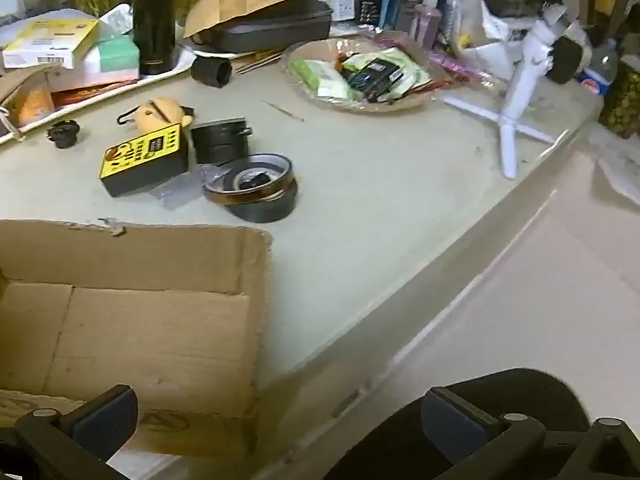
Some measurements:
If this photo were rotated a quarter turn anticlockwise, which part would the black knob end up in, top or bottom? bottom
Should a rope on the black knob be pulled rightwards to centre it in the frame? yes
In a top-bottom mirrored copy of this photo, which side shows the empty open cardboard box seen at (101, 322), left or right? left
